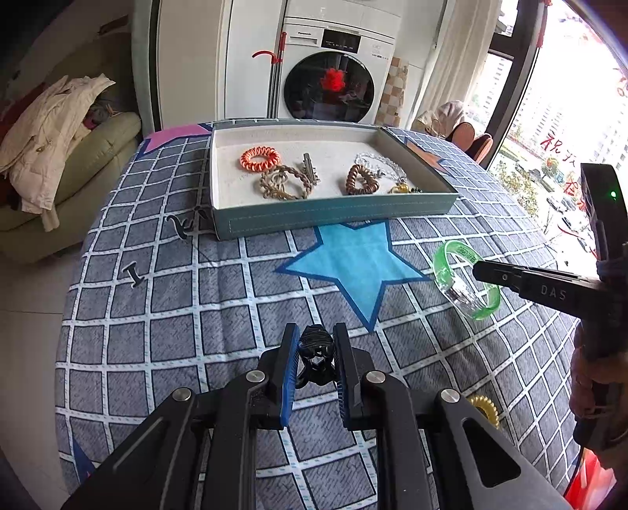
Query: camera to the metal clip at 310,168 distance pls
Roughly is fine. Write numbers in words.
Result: two hundred eighty millimetres
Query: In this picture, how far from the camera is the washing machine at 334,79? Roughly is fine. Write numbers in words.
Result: nine hundred seventy-seven millimetres
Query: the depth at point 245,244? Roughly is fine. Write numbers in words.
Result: two hundred six millimetres
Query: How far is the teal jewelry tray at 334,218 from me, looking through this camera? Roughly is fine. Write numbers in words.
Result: two hundred twenty-nine millimetres
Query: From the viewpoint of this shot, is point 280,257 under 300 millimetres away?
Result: yes
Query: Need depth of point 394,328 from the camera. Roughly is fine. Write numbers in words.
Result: one hundred seventy-six millimetres
